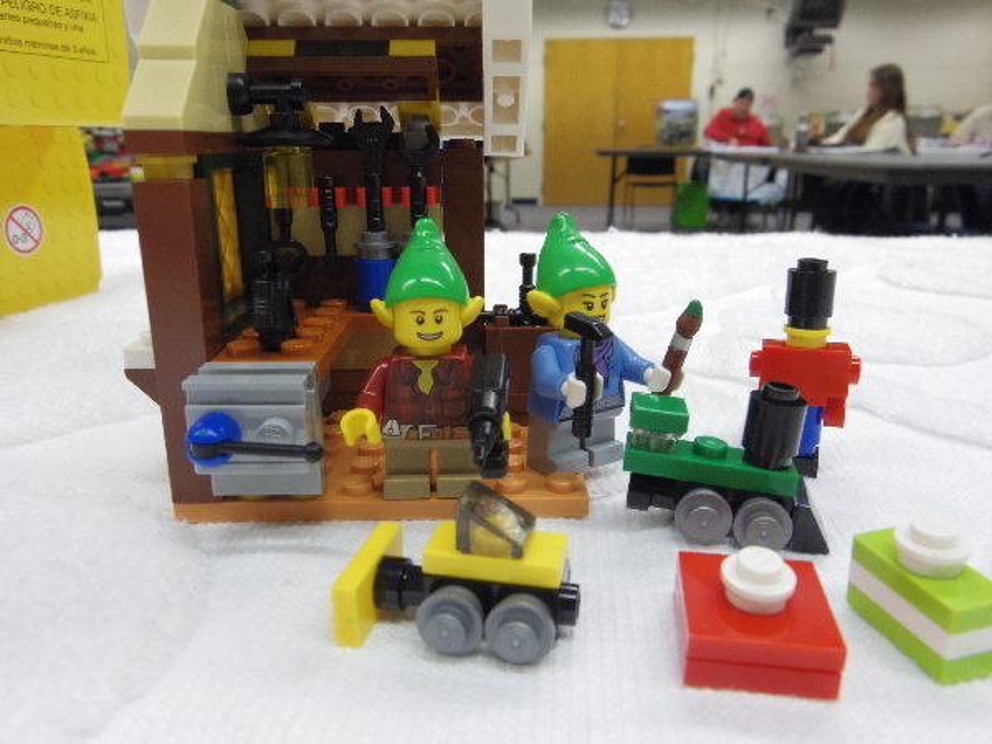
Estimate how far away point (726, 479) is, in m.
0.103
